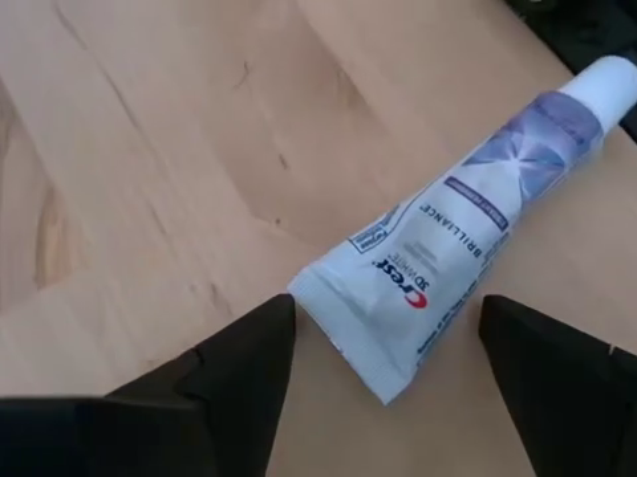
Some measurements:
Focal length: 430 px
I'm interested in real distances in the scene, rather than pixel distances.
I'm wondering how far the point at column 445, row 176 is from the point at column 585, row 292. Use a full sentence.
Measured point to point, the point at column 585, row 292 and the point at column 445, row 176 are 4.8 centimeters apart.
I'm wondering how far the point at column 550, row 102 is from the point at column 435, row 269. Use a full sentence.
Measured point to point, the point at column 435, row 269 and the point at column 550, row 102 are 4.7 centimeters apart.
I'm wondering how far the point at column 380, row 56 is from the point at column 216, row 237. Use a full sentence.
Measured point to point, the point at column 216, row 237 and the point at column 380, row 56 are 7.0 centimeters apart.
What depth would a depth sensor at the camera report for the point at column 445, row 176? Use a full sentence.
In camera coordinates, the point at column 445, row 176 has a depth of 9.5 centimeters.
